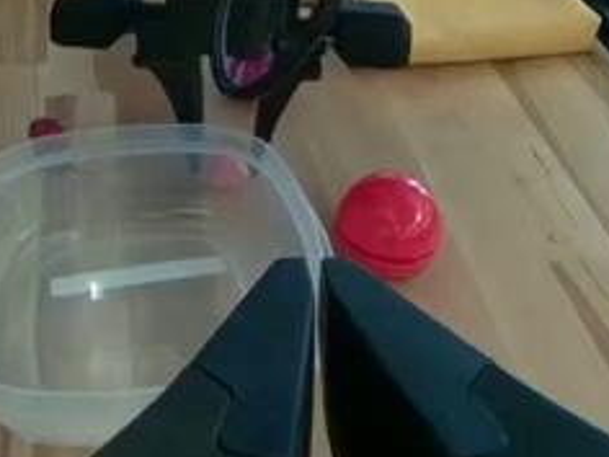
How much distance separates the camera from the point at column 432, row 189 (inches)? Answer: Maybe 19.7 inches.
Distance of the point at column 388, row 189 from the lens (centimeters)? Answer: I'd estimate 44.0 centimeters.
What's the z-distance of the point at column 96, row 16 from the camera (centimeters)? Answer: Estimated at 43.2 centimeters.
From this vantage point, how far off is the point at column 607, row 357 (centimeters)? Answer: Depth: 42.1 centimeters.
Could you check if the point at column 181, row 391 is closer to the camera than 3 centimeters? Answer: No.
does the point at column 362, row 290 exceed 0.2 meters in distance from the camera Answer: No.
